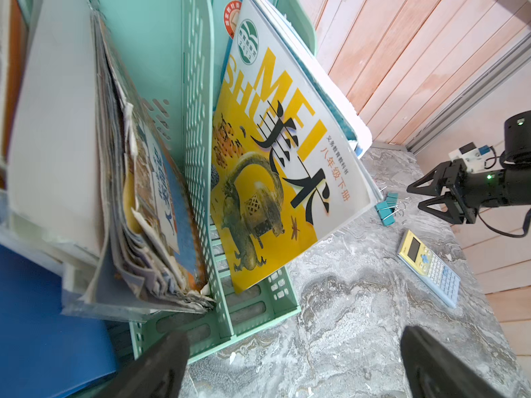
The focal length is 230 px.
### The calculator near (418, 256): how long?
6.5 in

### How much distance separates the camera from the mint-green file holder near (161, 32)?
8.0 in

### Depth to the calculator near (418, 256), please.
19.8 in

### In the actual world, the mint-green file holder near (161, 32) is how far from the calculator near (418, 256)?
21.8 in

